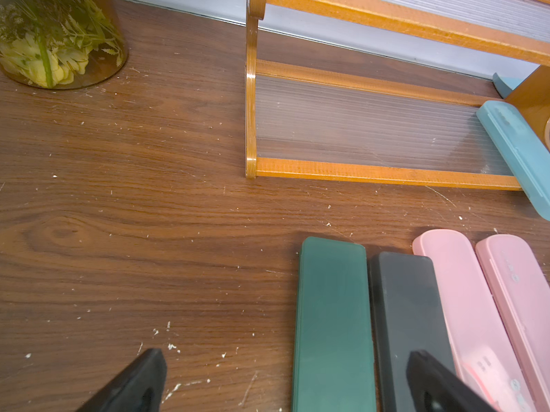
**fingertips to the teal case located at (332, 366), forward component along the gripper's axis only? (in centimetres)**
6.3 centimetres.

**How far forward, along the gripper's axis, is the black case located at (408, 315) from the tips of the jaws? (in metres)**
0.106 metres.

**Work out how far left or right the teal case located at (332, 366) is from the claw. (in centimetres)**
Right by 3.4 centimetres.

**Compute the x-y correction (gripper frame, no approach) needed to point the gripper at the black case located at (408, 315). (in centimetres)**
Right by 11.6 centimetres, down by 9.4 centimetres.

